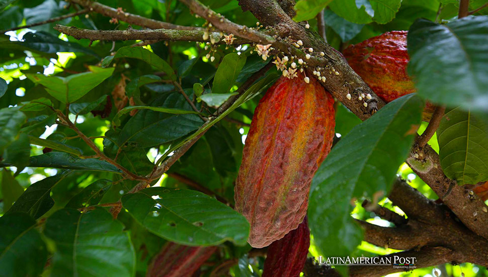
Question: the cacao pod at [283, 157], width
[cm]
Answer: Best guess: 9 cm.

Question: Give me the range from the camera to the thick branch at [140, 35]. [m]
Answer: The thick branch at [140, 35] sits about 0.63 m away.

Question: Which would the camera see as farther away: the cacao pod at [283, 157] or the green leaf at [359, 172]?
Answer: Looks like the cacao pod.

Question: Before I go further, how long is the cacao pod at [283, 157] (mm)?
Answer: It comes to about 204 mm.

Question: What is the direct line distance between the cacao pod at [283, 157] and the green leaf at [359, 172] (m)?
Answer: Around 0.14 m, point to point.

